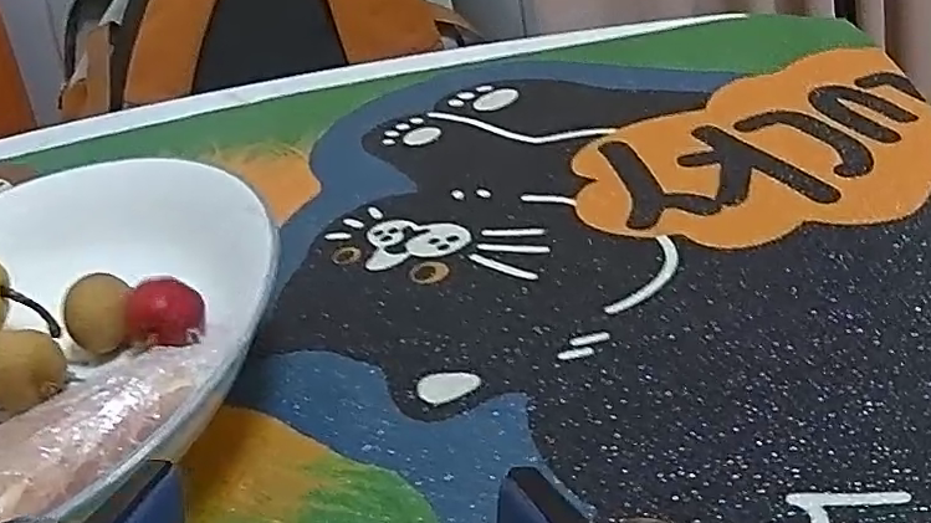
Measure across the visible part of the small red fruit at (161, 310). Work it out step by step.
Real size ≈ 2.6 cm
Endpoints: (124, 309), (205, 313)
Size in the image = √((205 − 124)² + (313 − 309)²) = 81 px
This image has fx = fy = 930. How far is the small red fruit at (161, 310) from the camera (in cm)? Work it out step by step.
Depth = focal length × real size ÷ size in the image = 930 × 2.6 ÷ 81 = 29.9 cm
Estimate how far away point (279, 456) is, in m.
0.256
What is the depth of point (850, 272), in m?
0.246
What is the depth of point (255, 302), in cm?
24.7
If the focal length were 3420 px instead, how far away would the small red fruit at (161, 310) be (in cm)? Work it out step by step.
Depth = focal length × real size ÷ size in the image = 3420 × 2.6 ÷ 81 = 109.8 cm
